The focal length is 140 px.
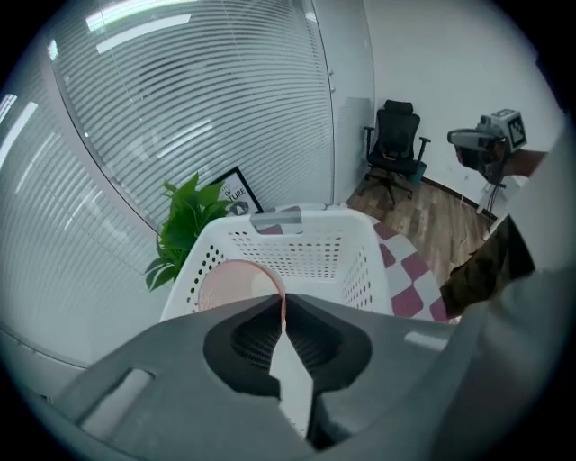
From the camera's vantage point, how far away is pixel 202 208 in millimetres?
297

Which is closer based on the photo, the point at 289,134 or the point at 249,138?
the point at 249,138

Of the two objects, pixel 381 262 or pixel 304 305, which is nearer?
pixel 304 305

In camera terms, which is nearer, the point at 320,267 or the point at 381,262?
the point at 381,262

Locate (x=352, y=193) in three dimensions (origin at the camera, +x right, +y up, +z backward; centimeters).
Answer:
(81.7, 45.3, -157.4)

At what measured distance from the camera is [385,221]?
1.284 metres

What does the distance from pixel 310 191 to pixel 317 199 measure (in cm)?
12.7

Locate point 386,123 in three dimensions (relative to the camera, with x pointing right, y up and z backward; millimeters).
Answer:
(1189, 1262, -1160)

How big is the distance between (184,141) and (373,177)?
206.8cm

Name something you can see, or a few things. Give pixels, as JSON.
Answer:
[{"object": "pink cup", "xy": [237, 286]}]

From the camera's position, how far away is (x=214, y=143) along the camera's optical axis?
0.382m

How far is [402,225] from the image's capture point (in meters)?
1.209

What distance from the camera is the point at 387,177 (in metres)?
1.567

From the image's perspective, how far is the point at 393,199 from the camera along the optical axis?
53.10 inches

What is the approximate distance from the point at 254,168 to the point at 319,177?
528mm

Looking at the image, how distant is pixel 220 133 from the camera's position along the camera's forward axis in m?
0.378

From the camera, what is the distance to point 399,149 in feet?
4.076

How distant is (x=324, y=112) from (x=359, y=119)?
63.9 cm
